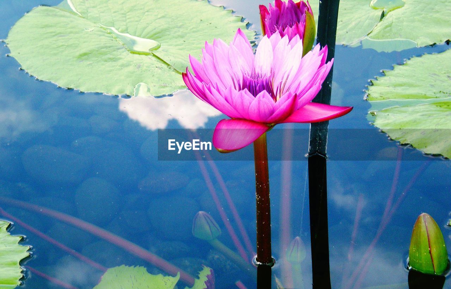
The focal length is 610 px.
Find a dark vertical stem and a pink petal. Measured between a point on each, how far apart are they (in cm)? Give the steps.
Dark vertical stem: pixel (263, 201), depth ~ 60.6 cm
Pink petal: pixel (317, 113), depth ~ 56.8 cm
Difference across the image ~ 9.7 cm
Depth difference = 60.6 - 56.8 = 3.8 cm
Straight-line distance = sqrt(difference across the image**2 + depth difference**2) = sqrt(9.7**2 + 3.8**2) = 10.4 cm
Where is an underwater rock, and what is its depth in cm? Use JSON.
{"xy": [54, 164], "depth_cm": 80.2}
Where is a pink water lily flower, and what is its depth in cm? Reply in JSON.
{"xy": [260, 86], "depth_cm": 56.7}
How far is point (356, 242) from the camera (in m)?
0.685
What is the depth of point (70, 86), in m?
0.896
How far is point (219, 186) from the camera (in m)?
0.761
